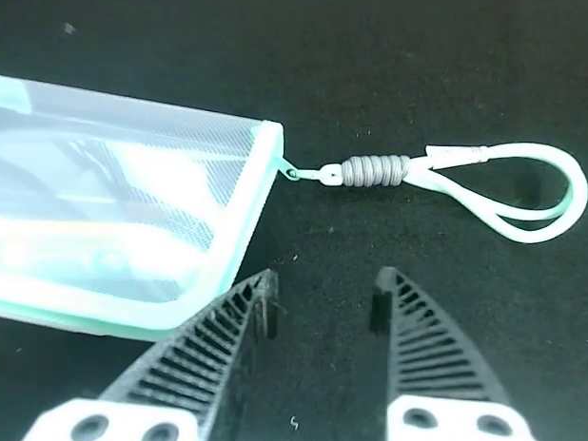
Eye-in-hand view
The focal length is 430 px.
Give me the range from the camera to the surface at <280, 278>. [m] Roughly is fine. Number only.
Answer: 0.22
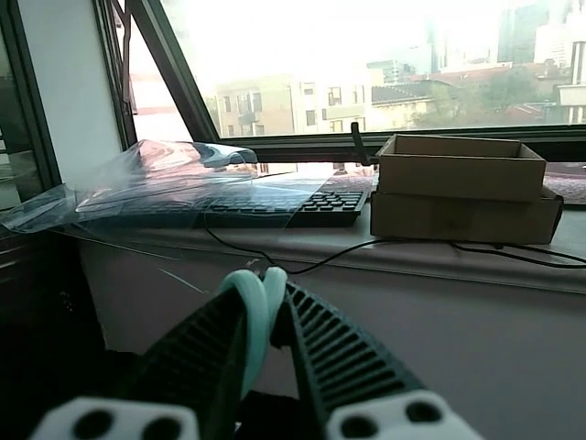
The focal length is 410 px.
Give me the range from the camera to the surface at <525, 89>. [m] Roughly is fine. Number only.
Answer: 0.67
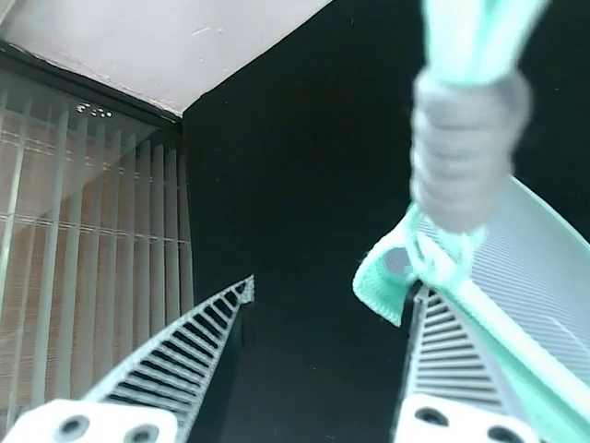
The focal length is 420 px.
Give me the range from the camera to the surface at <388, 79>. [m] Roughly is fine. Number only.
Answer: 0.38
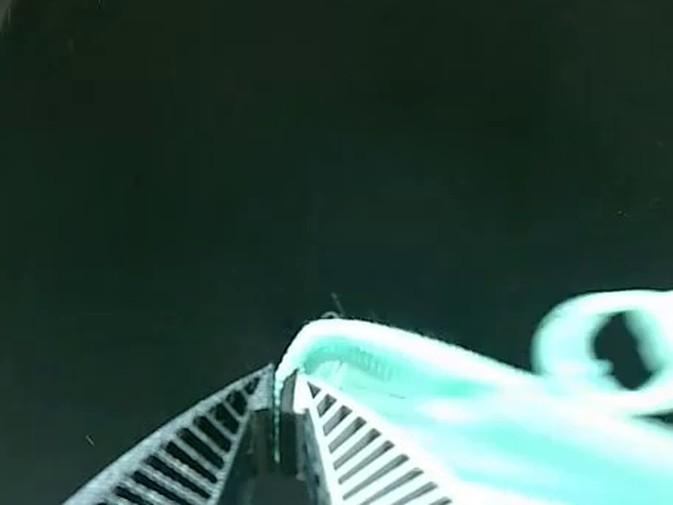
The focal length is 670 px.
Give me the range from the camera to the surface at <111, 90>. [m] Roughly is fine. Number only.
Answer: 0.36
